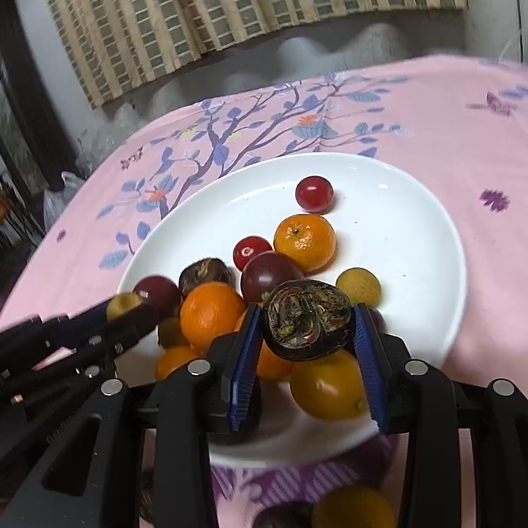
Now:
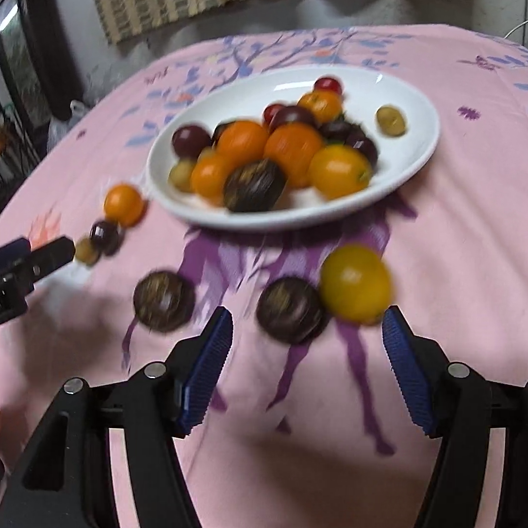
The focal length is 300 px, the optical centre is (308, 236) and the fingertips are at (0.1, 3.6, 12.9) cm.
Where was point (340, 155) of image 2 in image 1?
[331, 373]
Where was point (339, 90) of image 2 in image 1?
[329, 194]
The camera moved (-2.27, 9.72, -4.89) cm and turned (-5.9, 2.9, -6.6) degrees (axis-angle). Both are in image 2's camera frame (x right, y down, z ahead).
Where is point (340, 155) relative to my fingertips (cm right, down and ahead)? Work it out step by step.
Same point in image 1: (331, 373)
Lens distortion: significant, but it mostly cancels in the depth
With the camera's turn undone = (331, 373) rotated by (5.9, -2.9, 6.6) degrees = (302, 338)
Shift in y = 338 − 155 = 183 px
Pixels from centre = 338 − 236 = 102 px
Depth = (focal length × move down − pixels from centre × move ahead) ÷ shift = (300 × 9.72 − 102 × (-4.89)) ÷ 183 = (2916 − (-498.78)) ÷ 183 = 3414.78 ÷ 183 = 18.7 cm
Right of the camera ≈ 2.0 cm
Down from the camera ≈ -5.2 cm
Offset = (right, down, depth) − fingertips = (2.0, -5.2, 18.7) − (0.1, 3.6, 12.9) = (1.9, -8.8, 5.8) cm
Between the fingers? no
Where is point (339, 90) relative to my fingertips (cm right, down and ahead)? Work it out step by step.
Same point in image 1: (329, 194)
Lens distortion: too large to triangulate
Depth by eye ≈ 28.9 cm
Right of the camera ≈ 3.3 cm
Down from the camera ≈ -15.4 cm
Offset = (right, down, depth) − fingertips = (3.3, -15.4, 28.9) − (0.1, 3.6, 12.9) = (3.2, -19.0, 16.0) cm
Between the fingers? no
